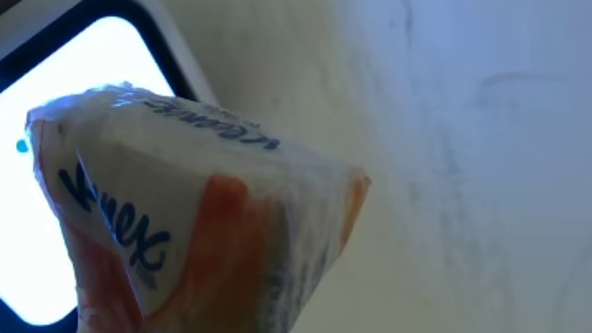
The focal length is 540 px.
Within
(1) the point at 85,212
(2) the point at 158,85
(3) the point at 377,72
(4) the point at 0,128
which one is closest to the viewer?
(1) the point at 85,212

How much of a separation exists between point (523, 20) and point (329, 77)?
0.200 feet

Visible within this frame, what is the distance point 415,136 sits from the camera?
192 mm

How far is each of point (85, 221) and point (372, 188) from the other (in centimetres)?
14.0

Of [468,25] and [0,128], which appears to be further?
[468,25]

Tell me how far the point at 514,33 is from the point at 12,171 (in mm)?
139

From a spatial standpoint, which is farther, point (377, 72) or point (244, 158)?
point (377, 72)

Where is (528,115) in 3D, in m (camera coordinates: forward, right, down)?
(0.173, 0.067, -0.015)

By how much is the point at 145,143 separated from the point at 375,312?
0.199m

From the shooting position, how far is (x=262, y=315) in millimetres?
69

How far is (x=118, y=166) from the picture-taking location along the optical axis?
0.075 metres

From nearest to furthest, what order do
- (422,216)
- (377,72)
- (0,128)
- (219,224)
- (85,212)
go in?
(219,224)
(85,212)
(0,128)
(377,72)
(422,216)

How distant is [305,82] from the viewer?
7.81 inches

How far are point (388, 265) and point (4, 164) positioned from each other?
0.527 ft

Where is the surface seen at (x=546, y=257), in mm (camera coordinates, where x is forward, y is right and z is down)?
(198, 83, 31)

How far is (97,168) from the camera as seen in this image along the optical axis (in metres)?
0.079

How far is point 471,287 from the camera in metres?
0.220

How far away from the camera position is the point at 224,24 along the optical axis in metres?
0.199

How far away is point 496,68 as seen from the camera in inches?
6.61

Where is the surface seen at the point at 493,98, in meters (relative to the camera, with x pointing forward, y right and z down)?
(0.174, 0.057, -0.020)

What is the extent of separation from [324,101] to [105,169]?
0.428ft

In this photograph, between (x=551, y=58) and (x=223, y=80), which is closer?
(x=551, y=58)

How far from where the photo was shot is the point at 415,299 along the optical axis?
0.237m
